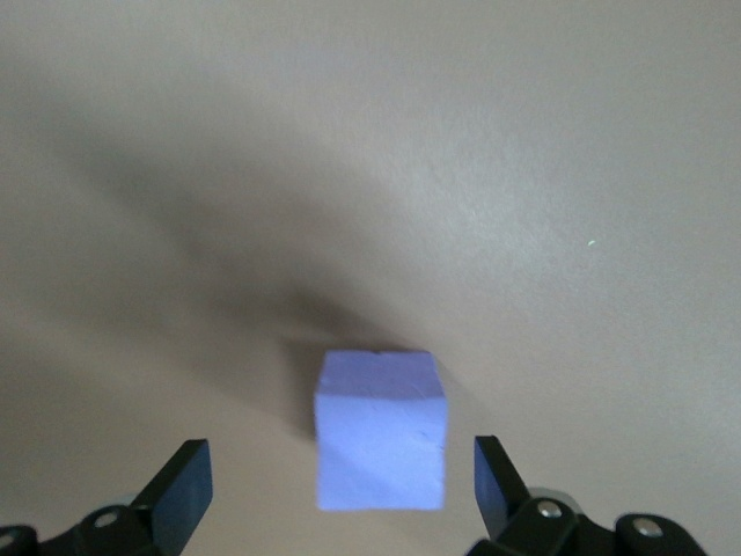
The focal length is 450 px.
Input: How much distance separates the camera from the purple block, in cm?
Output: 19.9cm
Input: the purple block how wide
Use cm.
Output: 5.7cm
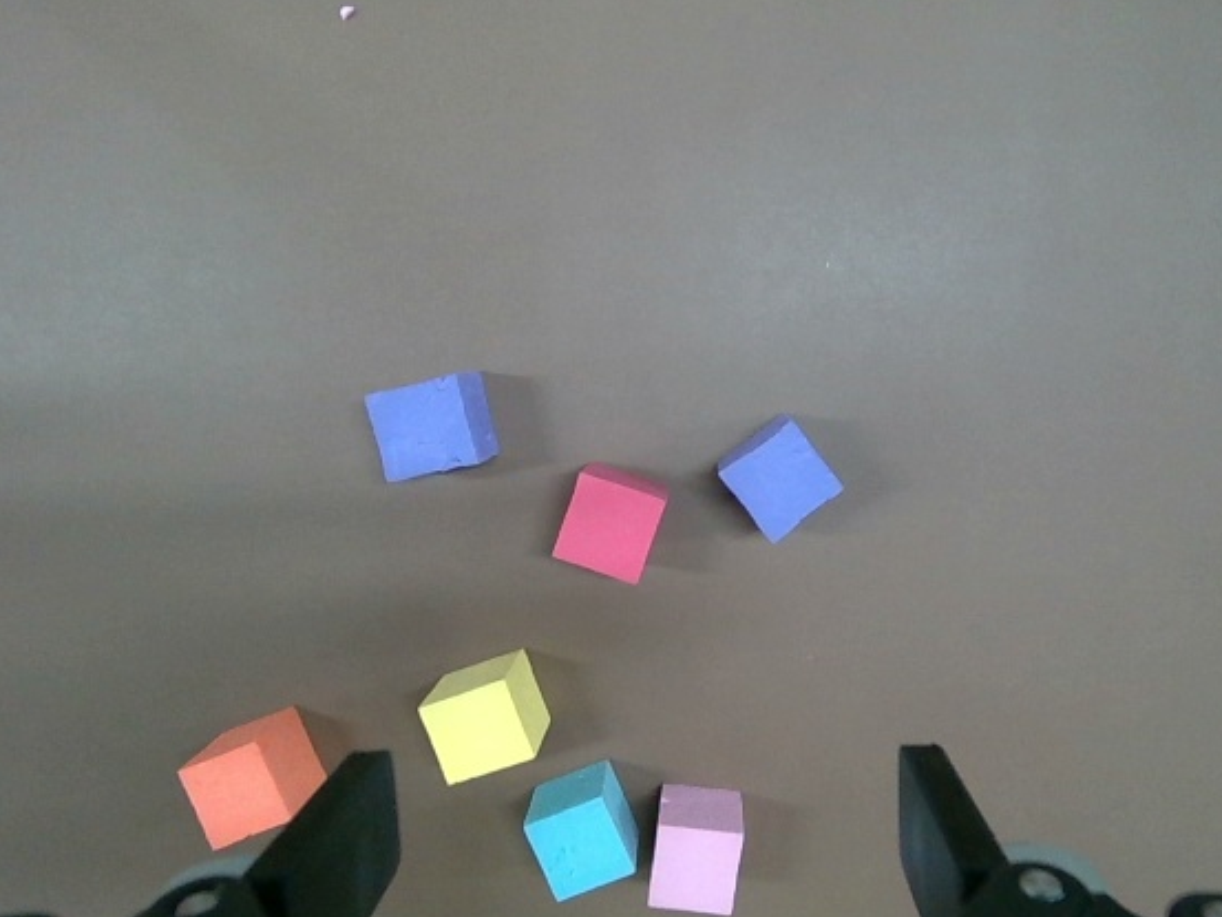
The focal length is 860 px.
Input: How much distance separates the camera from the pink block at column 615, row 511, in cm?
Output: 55.8cm
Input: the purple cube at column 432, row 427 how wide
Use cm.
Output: 7.5cm
